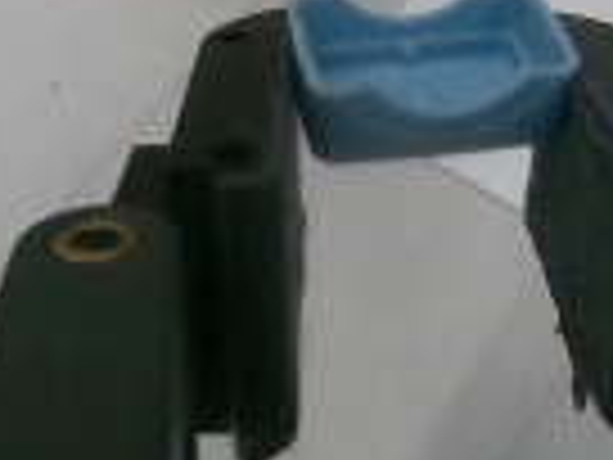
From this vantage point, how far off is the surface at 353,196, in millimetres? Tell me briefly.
Its depth is about 176 mm.

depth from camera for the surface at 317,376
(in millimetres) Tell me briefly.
I'd say 160 mm.

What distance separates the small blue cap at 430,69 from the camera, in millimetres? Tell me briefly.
Roughly 86 mm from the viewpoint.

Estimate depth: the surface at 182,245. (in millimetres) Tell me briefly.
It's about 78 mm away.

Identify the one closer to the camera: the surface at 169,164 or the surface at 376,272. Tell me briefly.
The surface at 169,164, by the look of it.

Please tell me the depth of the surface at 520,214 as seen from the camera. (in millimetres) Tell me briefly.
169 mm.

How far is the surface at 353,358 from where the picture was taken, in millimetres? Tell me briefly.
161 mm.

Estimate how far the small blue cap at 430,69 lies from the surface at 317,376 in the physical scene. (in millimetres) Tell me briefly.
83 mm

